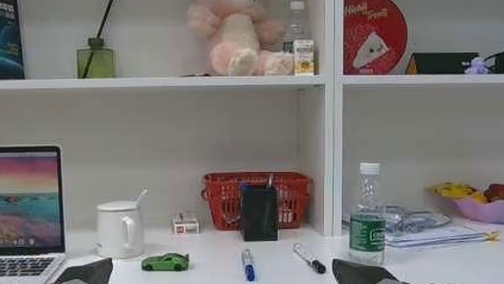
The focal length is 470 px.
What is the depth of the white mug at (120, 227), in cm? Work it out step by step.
Actual span ≈ 10.1 cm
Edges: (120, 202), (120, 257)
Apparent span = 257 − 202 = 55 px
Depth = focal length × actual span ÷ apparent span = 470 × 10.1 ÷ 55 = 86.3 cm
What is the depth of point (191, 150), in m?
1.209
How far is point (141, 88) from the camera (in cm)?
103.6
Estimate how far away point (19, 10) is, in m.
1.159
